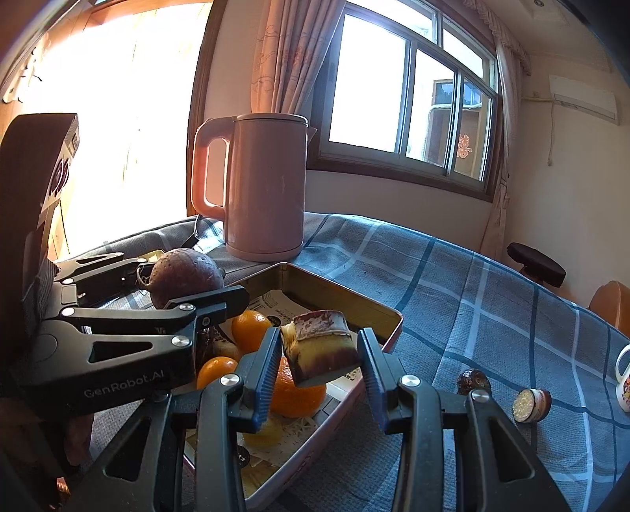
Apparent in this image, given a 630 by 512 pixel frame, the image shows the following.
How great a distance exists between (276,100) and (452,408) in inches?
40.90

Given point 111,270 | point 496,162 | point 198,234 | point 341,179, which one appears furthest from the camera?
point 496,162

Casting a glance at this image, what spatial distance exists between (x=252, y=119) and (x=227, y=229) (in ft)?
0.590

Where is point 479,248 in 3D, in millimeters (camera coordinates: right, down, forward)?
(1586, -222, 1988)

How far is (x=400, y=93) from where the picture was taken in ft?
3.671

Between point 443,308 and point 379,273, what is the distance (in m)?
0.109

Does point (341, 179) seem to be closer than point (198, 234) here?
No

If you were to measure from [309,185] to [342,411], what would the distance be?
1103 mm

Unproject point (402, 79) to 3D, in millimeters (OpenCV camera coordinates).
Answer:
(520, -1176, 1069)

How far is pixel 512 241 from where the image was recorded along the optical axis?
5.941ft

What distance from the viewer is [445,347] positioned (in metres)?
0.234

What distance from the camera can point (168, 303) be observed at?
0.102m

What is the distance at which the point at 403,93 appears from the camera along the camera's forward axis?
1111 mm

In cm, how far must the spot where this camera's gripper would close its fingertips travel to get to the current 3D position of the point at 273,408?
6.1

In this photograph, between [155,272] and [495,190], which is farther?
[495,190]

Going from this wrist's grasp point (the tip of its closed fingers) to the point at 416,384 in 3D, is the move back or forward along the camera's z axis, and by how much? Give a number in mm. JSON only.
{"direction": "back", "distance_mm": 57}

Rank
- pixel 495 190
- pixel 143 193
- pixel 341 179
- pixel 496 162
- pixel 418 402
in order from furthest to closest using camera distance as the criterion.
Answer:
pixel 495 190, pixel 496 162, pixel 341 179, pixel 143 193, pixel 418 402

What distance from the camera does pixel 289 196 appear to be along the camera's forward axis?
355 millimetres

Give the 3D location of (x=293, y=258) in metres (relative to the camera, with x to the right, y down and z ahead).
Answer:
(-0.039, -0.022, 0.396)

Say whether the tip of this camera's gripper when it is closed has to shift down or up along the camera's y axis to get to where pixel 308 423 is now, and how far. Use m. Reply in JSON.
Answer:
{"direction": "down", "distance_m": 0.073}

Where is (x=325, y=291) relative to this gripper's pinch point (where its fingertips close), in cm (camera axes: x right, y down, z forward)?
(0.6, -1.5, 12.2)

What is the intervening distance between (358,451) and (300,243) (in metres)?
0.330

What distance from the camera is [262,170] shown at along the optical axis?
32.2cm

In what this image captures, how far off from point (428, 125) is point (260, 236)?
5.203 feet

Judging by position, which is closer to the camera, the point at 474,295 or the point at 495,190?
the point at 474,295

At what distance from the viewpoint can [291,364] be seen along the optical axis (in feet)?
0.323

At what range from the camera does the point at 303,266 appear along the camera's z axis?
0.366 metres
